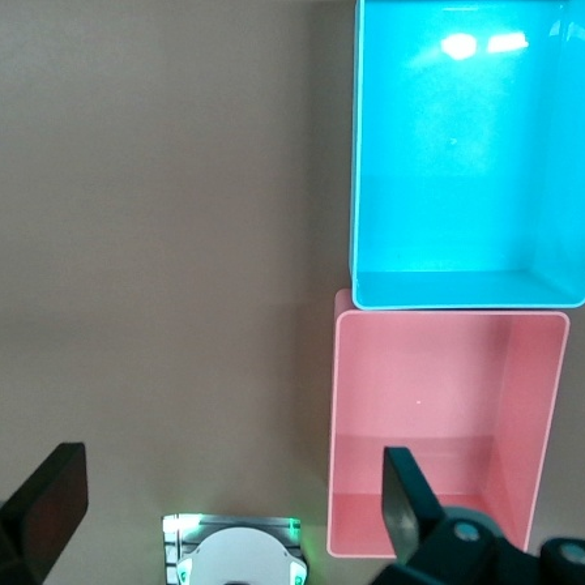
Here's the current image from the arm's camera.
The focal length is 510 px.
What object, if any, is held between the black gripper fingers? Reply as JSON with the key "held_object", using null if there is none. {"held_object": null}
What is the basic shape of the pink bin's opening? Roughly rectangular, with rounded corners
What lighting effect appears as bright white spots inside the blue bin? Glare from reflected light
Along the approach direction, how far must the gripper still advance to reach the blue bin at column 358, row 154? 32.6 cm
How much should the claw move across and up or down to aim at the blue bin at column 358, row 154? 9.5 cm right, 13.4 cm up
